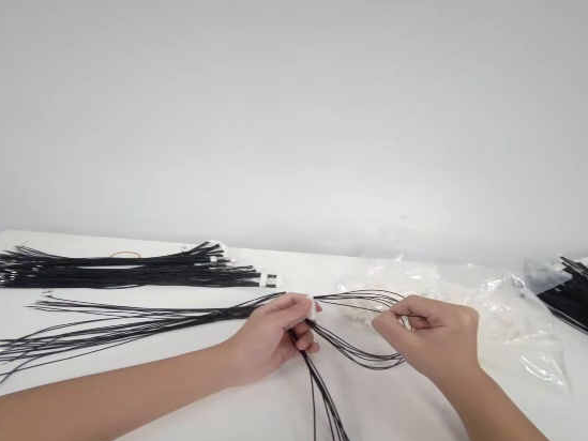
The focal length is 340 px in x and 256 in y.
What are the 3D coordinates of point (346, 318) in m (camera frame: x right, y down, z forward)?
(0.068, 0.167, 0.420)

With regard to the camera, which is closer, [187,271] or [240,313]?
[240,313]

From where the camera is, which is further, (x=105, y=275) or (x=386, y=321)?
(x=105, y=275)

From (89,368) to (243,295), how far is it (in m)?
0.192

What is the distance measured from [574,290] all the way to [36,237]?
2.811 feet

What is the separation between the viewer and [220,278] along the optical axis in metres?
0.469

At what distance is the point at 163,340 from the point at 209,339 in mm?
49

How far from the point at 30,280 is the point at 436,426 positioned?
0.509 metres

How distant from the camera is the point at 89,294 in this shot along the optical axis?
41.3 centimetres

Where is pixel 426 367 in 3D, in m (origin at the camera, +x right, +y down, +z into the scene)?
(0.110, 0.161, 0.264)

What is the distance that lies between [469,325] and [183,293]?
332 mm

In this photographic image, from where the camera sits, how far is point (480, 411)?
0.242m

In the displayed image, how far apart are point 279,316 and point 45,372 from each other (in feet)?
0.744

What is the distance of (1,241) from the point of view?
51.8 cm

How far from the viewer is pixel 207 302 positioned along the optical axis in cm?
41.7

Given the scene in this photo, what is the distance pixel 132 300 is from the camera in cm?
41.0

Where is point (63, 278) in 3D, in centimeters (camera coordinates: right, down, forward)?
(-30.4, 10.1, 43.6)

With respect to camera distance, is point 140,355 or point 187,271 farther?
point 187,271

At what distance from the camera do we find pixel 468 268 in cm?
59.4

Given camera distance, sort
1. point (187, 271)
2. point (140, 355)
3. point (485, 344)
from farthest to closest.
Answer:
point (187, 271) → point (485, 344) → point (140, 355)

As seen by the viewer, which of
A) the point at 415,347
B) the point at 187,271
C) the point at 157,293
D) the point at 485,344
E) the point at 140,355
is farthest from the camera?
the point at 187,271

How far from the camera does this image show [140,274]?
18.15 inches

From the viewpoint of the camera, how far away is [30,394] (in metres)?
0.230
